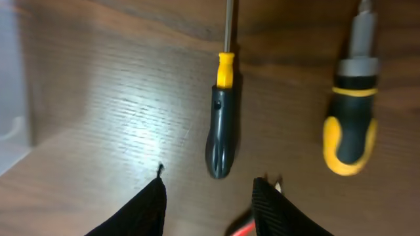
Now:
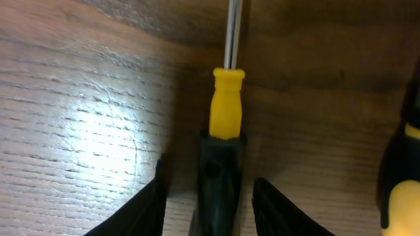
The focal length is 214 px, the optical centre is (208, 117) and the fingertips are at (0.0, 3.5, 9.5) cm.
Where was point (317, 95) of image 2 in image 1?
[278, 68]
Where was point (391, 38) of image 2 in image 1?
[318, 35]
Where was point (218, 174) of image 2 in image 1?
[220, 106]
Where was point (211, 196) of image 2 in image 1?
[216, 119]
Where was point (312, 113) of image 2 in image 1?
[276, 78]
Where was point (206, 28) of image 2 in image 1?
[216, 33]
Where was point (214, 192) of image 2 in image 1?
[218, 116]
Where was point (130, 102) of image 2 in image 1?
[177, 71]
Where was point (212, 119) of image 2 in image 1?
[218, 79]
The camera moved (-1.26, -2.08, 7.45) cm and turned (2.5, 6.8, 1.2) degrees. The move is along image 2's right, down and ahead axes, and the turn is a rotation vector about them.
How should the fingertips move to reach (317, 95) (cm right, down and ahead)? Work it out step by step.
Match in image 1: (278, 68)
Lens distortion: small
Corrected for the turn = (278, 68) rotated by (-2.5, -6.8, -1.2) degrees = (249, 78)
Parallax in x = 249 - 317 = -68 px
Pixels from centre = 249 - 208 = 41 px
Depth = (focal length * move right - pixels from centre * move ahead) / parallax = (214 * (-1.26) - 41 * 7.45) / (-68) = (-269.64 - 305.45) / (-68) = -575.09 / (-68) = 8.5 cm
Right of the camera = (x - centre x) * depth / focal length = (317 - 208) * 8.5 / 214 = 4.3 cm
Down from the camera = (y - centre y) * depth / focal length = (95 - 117) * 8.5 / 214 = -0.9 cm
Offset = (right, down, depth) - fingertips = (4.3, -0.9, 8.5) - (0.0, 3.5, 9.5) = (4.3, -4.4, -1.0) cm
Would the fingertips close on that exact spot? no
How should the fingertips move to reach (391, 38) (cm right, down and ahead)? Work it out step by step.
Match in image 1: (318, 35)
Lens distortion: small
Corrected for the turn = (318, 35) rotated by (-2.5, -6.8, -1.2) degrees = (285, 47)
Parallax in x = 285 - 391 = -106 px
Pixels from centre = 285 - 208 = 77 px
Depth = (focal length * move right - pixels from centre * move ahead) / parallax = (214 * (-1.26) - 77 * 7.45) / (-106) = (-269.64 - 573.65) / (-106) = -843.29 / (-106) = 8.0 cm
Right of the camera = (x - centre x) * depth / focal length = (391 - 208) * 8.0 / 214 = 6.8 cm
Down from the camera = (y - centre y) * depth / focal length = (38 - 117) * 8.0 / 214 = -3.0 cm
Offset = (right, down, depth) - fingertips = (6.8, -3.0, 8.0) - (0.0, 3.5, 9.5) = (6.8, -6.5, -1.5) cm
Would the fingertips close on that exact spot? no
